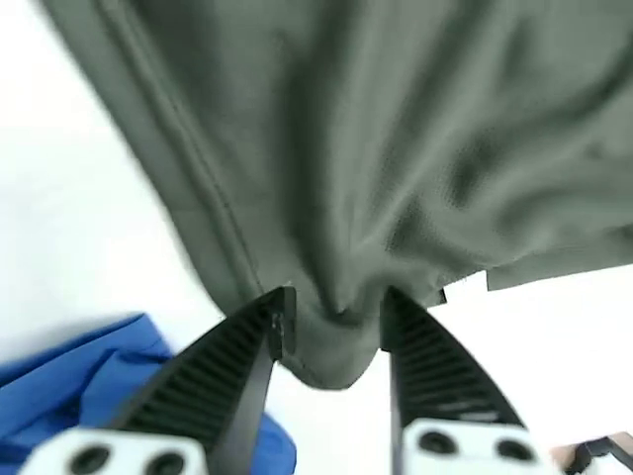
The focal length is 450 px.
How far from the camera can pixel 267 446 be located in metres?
0.185

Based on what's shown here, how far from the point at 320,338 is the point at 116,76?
11.0cm

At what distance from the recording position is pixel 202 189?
0.146 metres

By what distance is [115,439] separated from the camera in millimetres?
74

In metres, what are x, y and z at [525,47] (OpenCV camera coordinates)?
(0.062, -0.056, 0.133)

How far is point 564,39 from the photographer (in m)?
0.132

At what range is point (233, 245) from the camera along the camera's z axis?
15.4cm

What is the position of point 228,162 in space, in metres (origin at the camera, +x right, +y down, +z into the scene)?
(-0.028, -0.024, 0.143)

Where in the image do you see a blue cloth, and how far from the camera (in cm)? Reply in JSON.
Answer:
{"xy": [89, 365], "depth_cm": 16.3}

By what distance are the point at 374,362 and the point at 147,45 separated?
144mm

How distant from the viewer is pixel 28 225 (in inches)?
5.82

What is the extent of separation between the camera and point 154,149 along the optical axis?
138mm

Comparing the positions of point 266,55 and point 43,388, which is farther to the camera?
point 43,388

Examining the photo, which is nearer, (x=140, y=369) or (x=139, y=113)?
(x=139, y=113)

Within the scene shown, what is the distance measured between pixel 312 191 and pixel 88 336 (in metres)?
0.104

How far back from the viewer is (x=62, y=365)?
6.32 inches

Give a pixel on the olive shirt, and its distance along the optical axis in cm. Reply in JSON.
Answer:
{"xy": [396, 148], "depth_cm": 13.9}

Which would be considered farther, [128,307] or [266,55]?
[128,307]

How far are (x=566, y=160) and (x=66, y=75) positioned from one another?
15.5 centimetres
